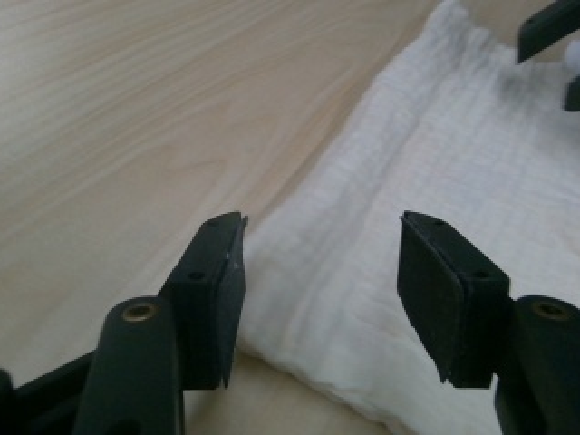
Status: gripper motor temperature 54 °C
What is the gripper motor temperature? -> The gripper motor temperature is 54 °C.
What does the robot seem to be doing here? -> It seems to be handling a white cloth, perhaps to pick it up or fold it.
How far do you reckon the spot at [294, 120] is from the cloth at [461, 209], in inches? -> 3.7
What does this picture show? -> Two black gripper jaws are held open above a white, crinkled cloth on a pale wood-grain surface.
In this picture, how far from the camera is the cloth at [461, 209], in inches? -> 7.6
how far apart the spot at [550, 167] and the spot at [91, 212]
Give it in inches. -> 9.6
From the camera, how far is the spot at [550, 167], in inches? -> 9.1
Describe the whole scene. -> A white, wrinkled cloth lies on a light wood-grain surface, covering much of the right side of the view. Two dark gripper jaws reach in from the bottom, open and with nothing held between them. Part of another dark object, with something pale beside it, shows at the upper right edge.
